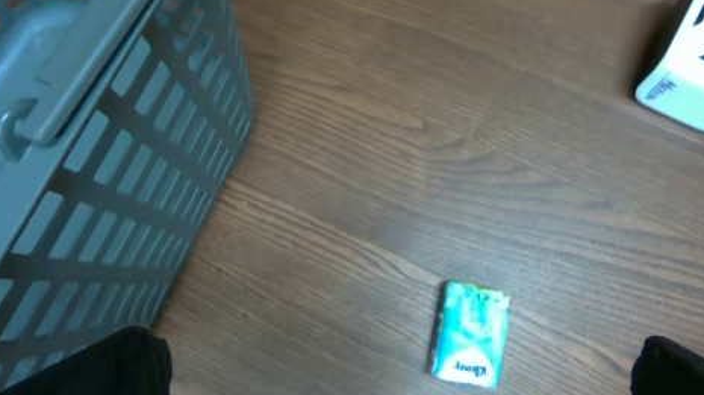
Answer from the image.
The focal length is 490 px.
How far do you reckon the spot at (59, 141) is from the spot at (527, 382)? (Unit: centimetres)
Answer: 37.3 centimeters
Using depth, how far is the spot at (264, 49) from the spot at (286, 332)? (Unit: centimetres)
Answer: 26.0 centimeters
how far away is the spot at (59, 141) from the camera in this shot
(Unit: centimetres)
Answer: 16.8 centimeters
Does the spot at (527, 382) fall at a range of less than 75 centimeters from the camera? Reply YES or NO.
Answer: YES
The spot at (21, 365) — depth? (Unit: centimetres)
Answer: 23.3 centimeters
